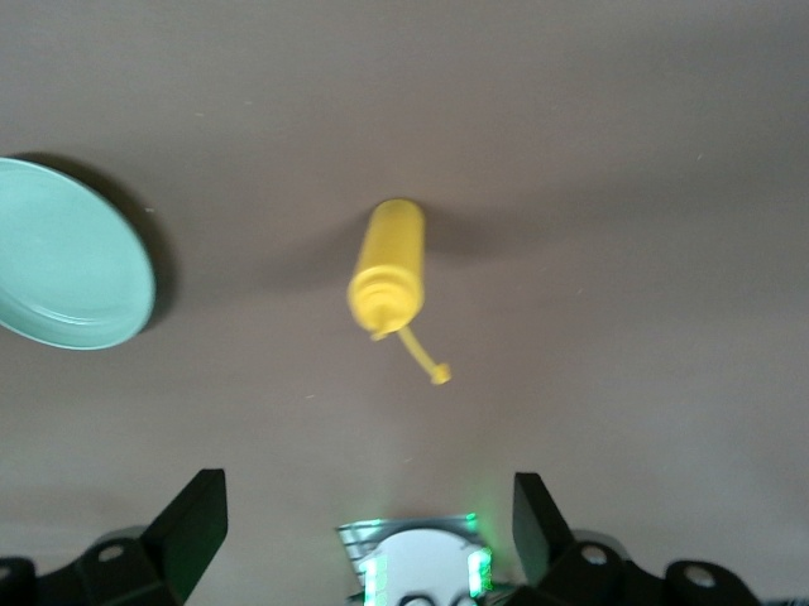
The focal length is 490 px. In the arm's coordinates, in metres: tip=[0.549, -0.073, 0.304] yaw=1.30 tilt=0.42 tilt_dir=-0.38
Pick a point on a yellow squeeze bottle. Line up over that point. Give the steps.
Yellow squeeze bottle: pixel (386, 289)
Going straight down, the gripper lands at: (408, 196)
Error right in the image ≈ -0.009 m
Error up in the image ≈ -0.015 m
Image right, in the arm's axes = (cos(yaw), sin(yaw)) = (cos(1.30), sin(1.30)) = (0.267, 0.964)
Image up, in the arm's axes = (-sin(yaw), cos(yaw)) = (-0.964, 0.267)
Move = error right × image right + error up × image up = -0.009 × (0.267, 0.964) + (-0.015) × (-0.964, 0.267) = (0.012, -0.013) m
Goal = tip + move = (0.549, -0.073) + (0.012, -0.013) = (0.561, -0.086) m
Length of the move = √(0.012² + (-0.013)²) = 0.018 m
Lined up to begin with (within 0.02 m)? 0.018 < 0.02, so yes
